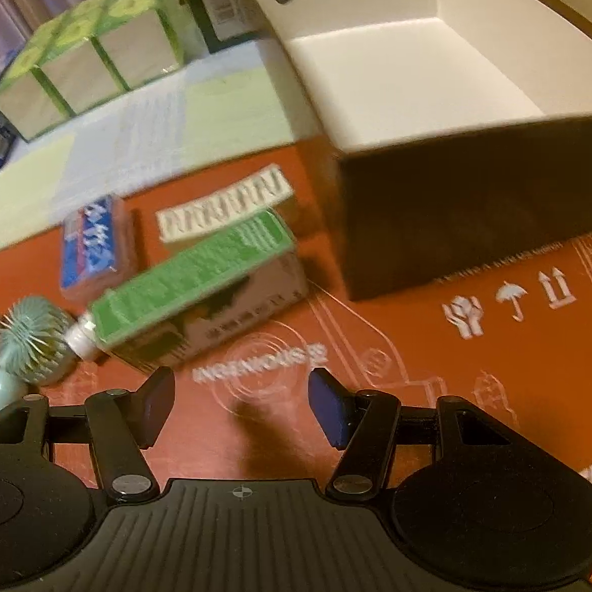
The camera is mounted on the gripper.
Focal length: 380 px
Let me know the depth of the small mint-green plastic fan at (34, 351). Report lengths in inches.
9 in
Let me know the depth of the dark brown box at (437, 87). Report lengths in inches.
11 in
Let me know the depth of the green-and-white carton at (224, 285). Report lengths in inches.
7 in
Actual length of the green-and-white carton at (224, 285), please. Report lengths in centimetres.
11 cm
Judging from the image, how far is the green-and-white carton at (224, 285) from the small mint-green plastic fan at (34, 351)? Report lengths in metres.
0.15 m
